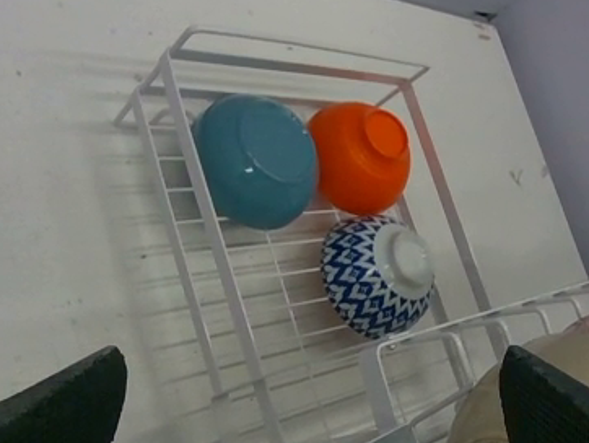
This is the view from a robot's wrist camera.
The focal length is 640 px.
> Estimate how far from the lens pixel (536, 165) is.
0.919 metres
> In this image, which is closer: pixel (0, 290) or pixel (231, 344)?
pixel (0, 290)
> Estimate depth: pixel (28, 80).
0.510 metres
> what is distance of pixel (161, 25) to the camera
0.610 metres
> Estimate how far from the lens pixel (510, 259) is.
0.795 metres
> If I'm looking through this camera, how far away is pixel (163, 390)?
0.472 metres
